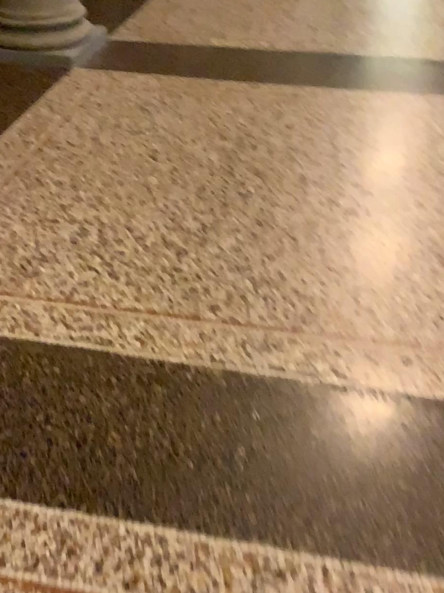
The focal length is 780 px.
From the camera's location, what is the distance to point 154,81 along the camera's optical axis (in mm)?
3916

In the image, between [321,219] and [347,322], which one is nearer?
[347,322]

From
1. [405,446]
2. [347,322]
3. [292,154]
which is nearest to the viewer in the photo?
[405,446]

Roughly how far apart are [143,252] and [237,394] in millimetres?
746

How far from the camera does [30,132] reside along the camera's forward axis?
3.32 metres

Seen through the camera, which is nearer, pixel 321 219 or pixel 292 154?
pixel 321 219

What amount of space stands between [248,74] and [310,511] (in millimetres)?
2926

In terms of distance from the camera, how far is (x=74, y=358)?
2.01 metres

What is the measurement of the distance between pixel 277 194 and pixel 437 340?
3.17 ft

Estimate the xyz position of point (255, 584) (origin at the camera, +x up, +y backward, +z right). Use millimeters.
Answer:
(-543, -1440, 65)

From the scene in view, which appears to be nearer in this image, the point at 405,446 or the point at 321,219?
the point at 405,446

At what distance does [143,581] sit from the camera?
144 cm

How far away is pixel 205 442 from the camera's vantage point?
176 centimetres

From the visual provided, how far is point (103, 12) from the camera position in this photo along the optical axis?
4.93 m

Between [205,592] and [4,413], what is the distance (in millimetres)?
687

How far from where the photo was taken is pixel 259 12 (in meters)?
5.10

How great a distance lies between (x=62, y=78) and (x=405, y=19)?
2313 mm

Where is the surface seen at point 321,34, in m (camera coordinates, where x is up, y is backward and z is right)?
(1.54, -4.72, 0.58)

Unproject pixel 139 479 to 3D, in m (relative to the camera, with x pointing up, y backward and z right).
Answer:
(-0.40, -1.66, -0.18)

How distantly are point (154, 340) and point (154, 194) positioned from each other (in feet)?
2.97

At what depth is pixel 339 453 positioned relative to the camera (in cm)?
174

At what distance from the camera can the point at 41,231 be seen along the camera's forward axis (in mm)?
2591

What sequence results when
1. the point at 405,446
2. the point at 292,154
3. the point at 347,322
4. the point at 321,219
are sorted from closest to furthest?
the point at 405,446 → the point at 347,322 → the point at 321,219 → the point at 292,154
